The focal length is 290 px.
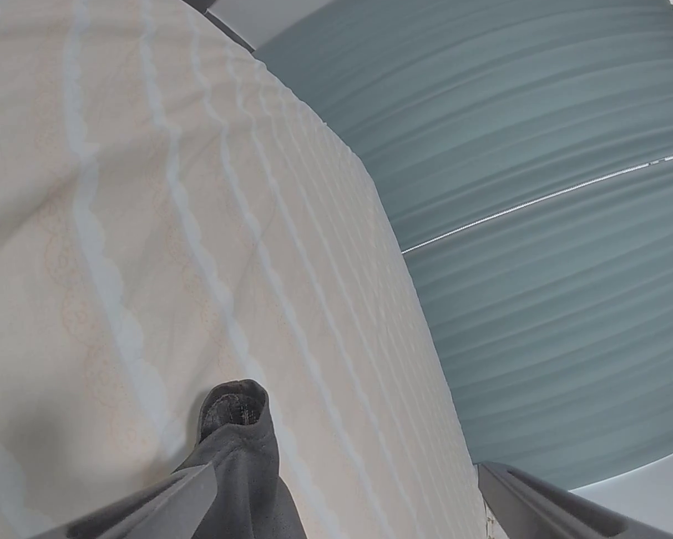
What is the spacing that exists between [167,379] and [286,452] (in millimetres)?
100

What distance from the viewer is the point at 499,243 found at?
4.255 feet

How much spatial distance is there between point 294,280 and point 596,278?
5.082 ft

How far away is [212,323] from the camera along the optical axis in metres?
0.171

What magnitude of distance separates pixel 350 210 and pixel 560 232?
1.181 metres

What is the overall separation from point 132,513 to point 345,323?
0.326m

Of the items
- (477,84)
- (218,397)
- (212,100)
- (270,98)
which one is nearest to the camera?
(218,397)

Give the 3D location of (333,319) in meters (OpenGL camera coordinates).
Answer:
(-0.003, -0.058, -0.335)

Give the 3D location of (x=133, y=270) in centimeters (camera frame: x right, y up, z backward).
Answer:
(-10.7, 0.4, -13.5)

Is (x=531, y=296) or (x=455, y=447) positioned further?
(x=531, y=296)

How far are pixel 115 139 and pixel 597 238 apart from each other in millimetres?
1695

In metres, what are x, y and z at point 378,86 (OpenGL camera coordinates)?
(0.218, 1.012, -1.490)

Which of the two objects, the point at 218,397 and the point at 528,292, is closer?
the point at 218,397

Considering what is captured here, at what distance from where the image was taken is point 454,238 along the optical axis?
1375 millimetres

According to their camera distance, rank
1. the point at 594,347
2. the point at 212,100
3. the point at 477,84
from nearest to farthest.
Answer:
the point at 212,100 < the point at 594,347 < the point at 477,84

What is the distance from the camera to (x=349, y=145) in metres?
1.558

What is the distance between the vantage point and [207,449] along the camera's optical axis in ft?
0.301

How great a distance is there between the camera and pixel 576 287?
3.795 ft

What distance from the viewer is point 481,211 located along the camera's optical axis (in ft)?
4.334

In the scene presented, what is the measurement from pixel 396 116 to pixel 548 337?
53.77 inches

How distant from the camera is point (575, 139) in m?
1.134

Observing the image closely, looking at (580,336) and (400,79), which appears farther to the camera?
(400,79)

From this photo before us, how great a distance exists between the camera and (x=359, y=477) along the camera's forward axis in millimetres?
236
